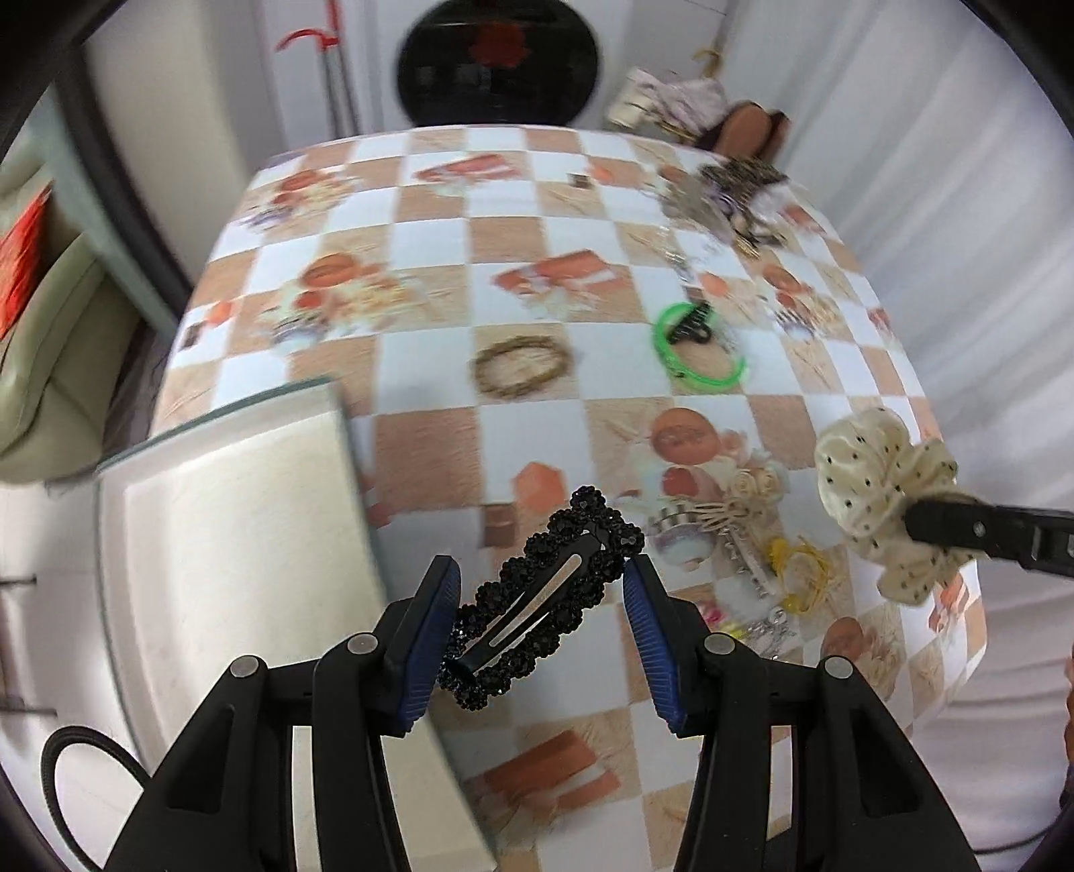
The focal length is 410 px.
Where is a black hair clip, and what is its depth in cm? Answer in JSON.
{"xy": [482, 658], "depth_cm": 10.7}
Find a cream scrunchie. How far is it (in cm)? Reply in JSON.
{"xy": [870, 473], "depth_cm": 12.9}
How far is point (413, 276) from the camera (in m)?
0.29
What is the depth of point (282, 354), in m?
0.25
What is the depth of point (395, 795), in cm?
16.1
